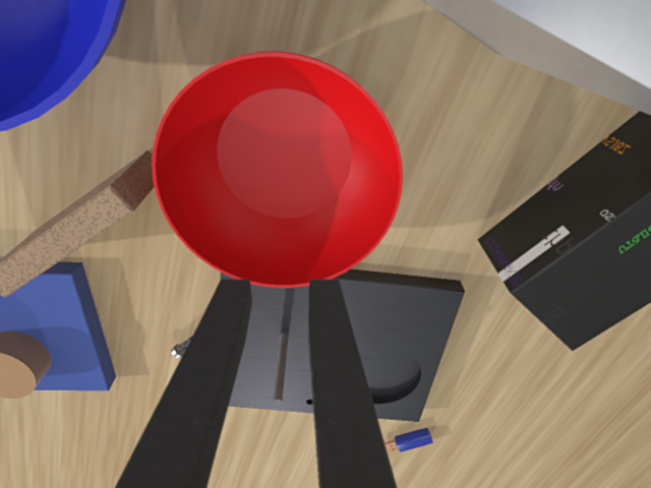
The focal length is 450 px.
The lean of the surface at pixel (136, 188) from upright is 0°.
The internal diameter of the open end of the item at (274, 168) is 0.091m.
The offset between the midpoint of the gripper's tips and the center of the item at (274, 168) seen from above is 0.011m.
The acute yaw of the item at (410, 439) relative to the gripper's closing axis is 24°.
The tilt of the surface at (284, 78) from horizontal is 47°.
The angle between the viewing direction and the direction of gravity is 30°.
